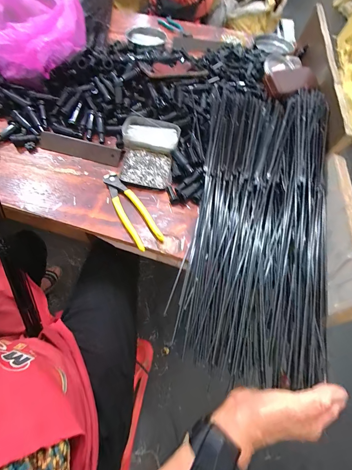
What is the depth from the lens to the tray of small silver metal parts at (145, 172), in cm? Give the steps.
Opposite edges: (119, 172), (171, 172)
Real size across the view ≈ 10.7 cm
Apparent size = 171 - 119 = 52 px
Focal length ≈ 240 px
Distance from the camera = focal length · real size / apparent size = 240 · 10.7 / 52 = 49.4 cm
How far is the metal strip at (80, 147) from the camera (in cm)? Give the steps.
Opposite edges: (39, 138), (120, 158)
Real size across the view ≈ 17.8 cm
Apparent size = √((120 - 39)² + (158 - 138)²) = 83 px
Distance from the camera = focal length · real size / apparent size = 240 · 17.8 / 83 = 51.5 cm
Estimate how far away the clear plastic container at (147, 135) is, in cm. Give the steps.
Opposite edges: (121, 129), (179, 138)
Real size across the view ≈ 12.8 cm
Apparent size = √((179 - 121)² + (138 - 129)²) = 59 px
Distance from the camera = focal length · real size / apparent size = 240 · 12.8 / 59 = 52.1 cm
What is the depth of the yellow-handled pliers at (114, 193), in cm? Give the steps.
Opposite edges: (115, 173), (160, 242)
Real size across the view ≈ 15.2 cm
Apparent size = √((160 - 115)² + (242 - 173)²) = 82 px
Distance from the camera = focal length · real size / apparent size = 240 · 15.2 / 82 = 44.5 cm
